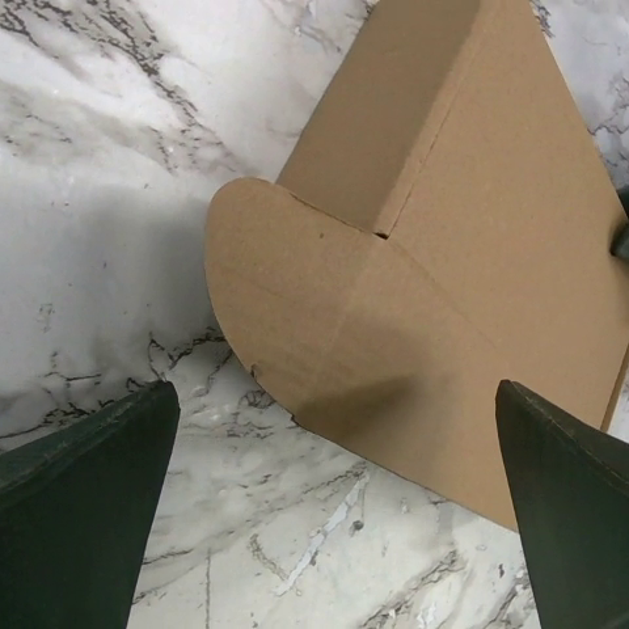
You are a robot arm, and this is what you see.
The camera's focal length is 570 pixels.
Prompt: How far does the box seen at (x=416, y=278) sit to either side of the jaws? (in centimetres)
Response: Estimate: 2.2 centimetres to the right.

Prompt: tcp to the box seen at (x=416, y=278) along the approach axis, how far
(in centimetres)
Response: Estimated 2.4 centimetres.

